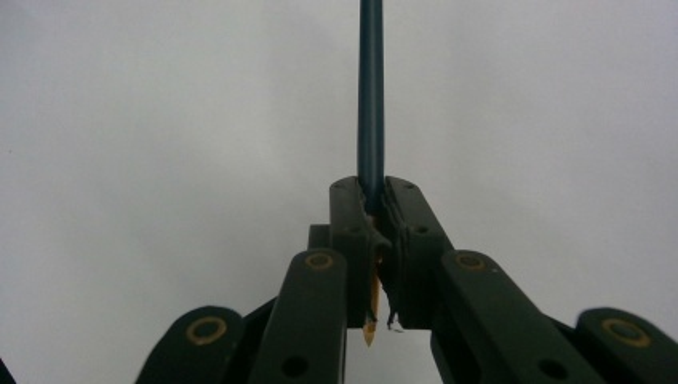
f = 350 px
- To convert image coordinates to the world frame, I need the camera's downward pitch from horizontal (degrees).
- about 82°
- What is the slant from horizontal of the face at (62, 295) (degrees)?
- about 0°
